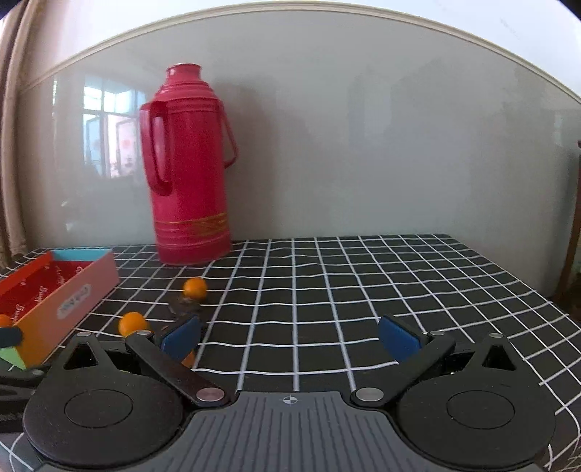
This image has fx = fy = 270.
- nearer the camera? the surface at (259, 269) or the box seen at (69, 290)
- The box seen at (69, 290) is in front.
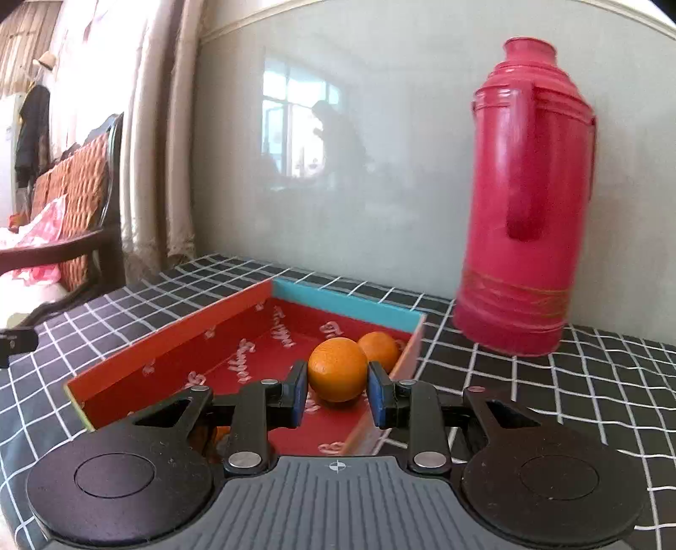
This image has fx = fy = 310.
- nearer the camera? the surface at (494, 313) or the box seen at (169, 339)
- The box seen at (169, 339) is in front.
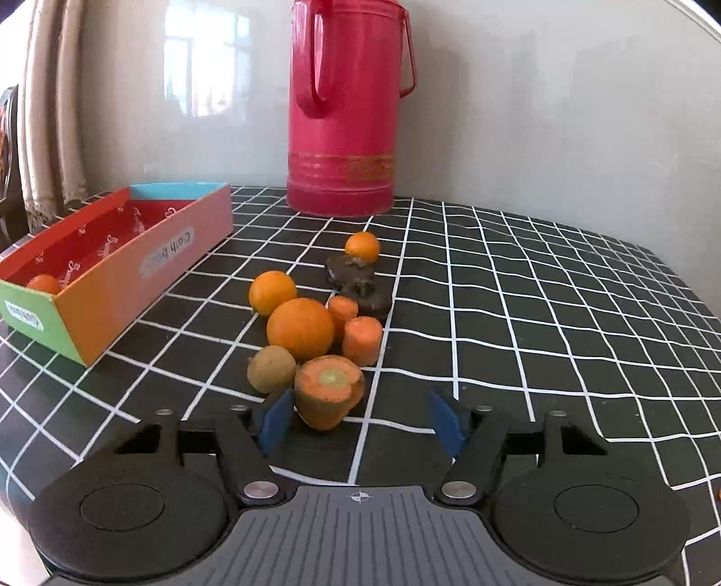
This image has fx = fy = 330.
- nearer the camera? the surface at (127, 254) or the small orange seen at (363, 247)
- The surface at (127, 254) is in front.
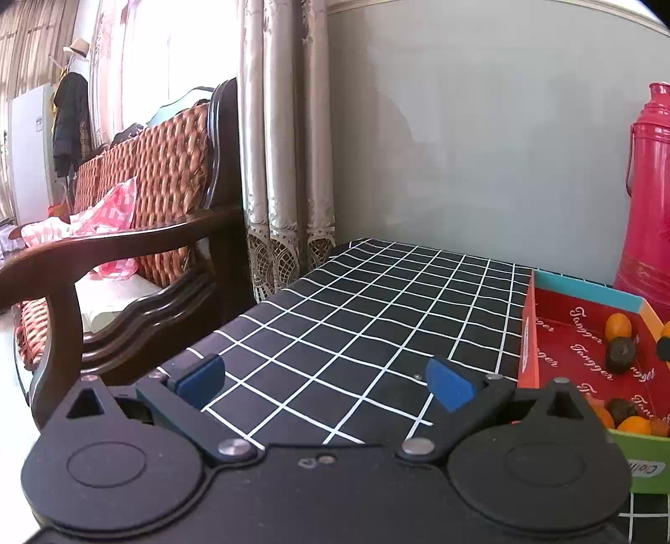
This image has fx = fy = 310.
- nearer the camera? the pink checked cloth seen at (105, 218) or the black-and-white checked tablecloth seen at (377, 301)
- The black-and-white checked tablecloth is in front.
